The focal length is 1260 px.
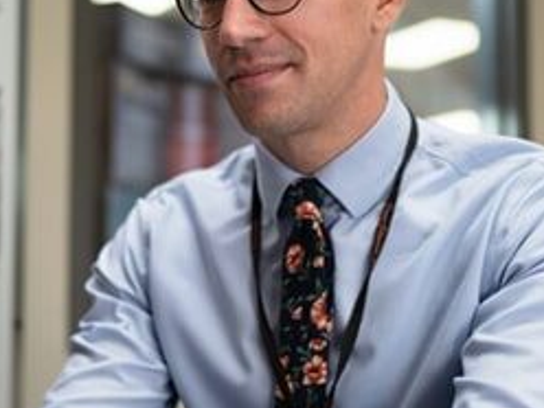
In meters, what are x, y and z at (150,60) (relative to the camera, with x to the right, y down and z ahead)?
(-0.25, -0.30, 2.59)

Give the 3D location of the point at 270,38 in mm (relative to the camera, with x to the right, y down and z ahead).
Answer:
(-1, -186, 1412)

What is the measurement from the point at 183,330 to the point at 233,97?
0.27m

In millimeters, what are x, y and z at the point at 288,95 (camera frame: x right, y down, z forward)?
(18, -122, 1415)

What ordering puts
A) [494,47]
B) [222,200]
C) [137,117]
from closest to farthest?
[222,200]
[137,117]
[494,47]

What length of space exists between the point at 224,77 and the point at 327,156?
0.49 ft

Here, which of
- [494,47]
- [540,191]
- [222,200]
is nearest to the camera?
[540,191]

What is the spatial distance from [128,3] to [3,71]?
0.41 metres

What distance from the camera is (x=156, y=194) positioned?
161 cm

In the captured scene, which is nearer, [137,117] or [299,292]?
[299,292]

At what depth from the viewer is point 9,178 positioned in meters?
2.26

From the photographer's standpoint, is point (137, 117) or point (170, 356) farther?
point (137, 117)

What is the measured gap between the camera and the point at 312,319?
1323 mm

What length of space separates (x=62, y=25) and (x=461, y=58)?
113 cm

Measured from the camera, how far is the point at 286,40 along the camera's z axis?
1.42m

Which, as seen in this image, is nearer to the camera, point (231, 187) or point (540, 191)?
point (540, 191)

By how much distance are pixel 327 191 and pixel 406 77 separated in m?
1.67

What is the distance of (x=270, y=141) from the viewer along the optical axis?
4.79 ft

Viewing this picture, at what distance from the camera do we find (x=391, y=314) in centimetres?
133

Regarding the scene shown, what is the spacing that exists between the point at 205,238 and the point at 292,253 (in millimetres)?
164

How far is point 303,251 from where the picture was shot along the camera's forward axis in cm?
137

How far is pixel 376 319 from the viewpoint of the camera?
4.39ft

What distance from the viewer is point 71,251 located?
240cm
